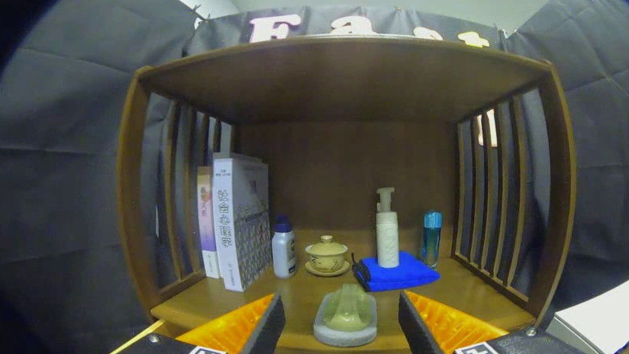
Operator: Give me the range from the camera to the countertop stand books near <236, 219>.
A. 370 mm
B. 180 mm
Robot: A
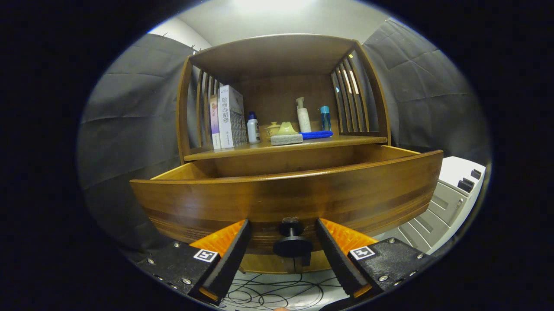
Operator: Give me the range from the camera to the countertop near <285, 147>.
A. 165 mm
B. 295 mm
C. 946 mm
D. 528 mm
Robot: B
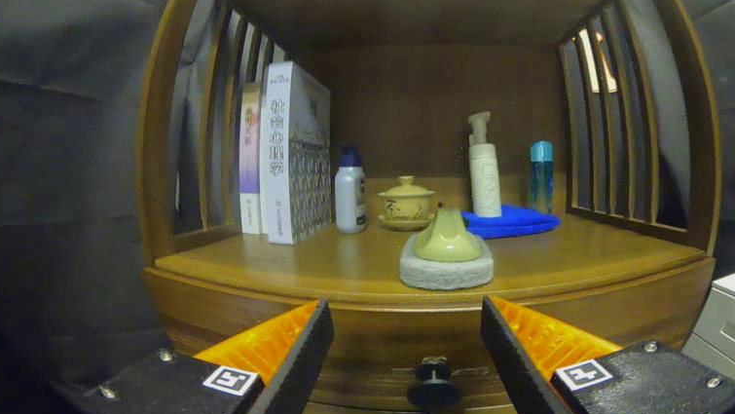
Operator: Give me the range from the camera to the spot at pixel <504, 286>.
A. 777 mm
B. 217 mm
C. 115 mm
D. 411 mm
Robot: B
